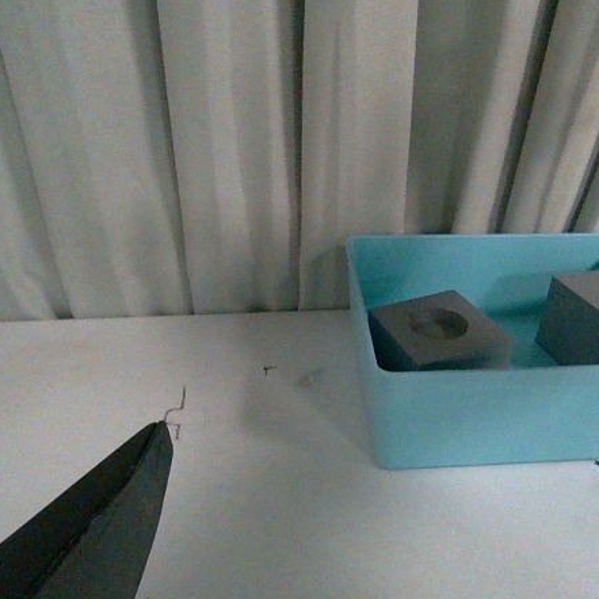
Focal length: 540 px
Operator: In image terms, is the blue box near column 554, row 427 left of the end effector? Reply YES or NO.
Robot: NO.
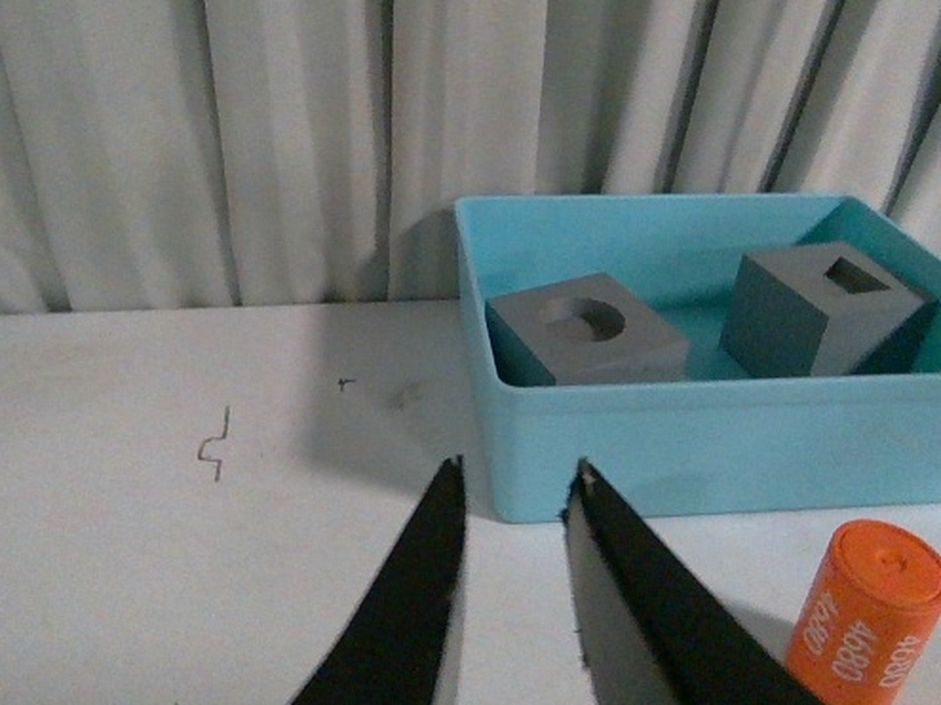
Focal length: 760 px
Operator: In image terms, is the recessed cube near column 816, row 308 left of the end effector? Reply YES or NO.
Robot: NO.
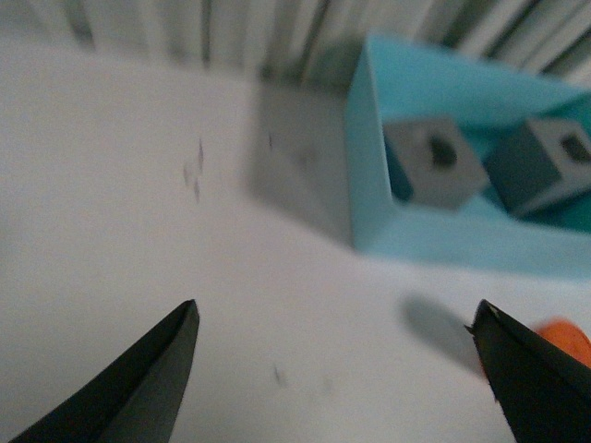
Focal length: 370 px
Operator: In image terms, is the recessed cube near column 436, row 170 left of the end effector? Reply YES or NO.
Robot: NO.
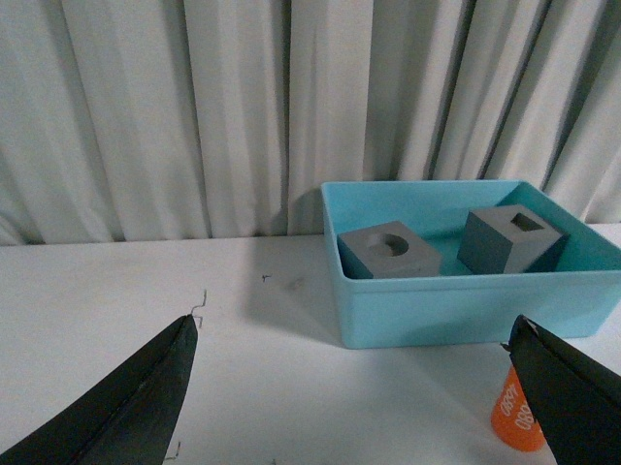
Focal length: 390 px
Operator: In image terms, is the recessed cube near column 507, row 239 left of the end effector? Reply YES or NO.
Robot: NO.
